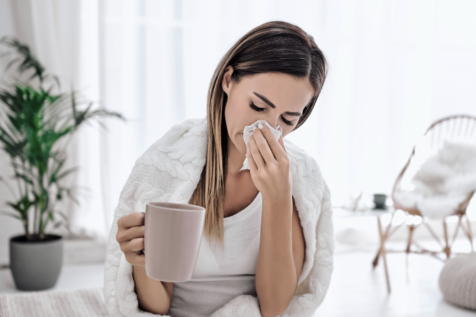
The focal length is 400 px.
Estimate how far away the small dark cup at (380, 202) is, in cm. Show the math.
Opposite edges: (380, 193), (380, 209)
True size: about 10.6 cm
Size in the image = 209 - 193 = 16 px
Depth = focal length * true size / size in the image = 400 * 10.6 / 16 = 265.0 cm
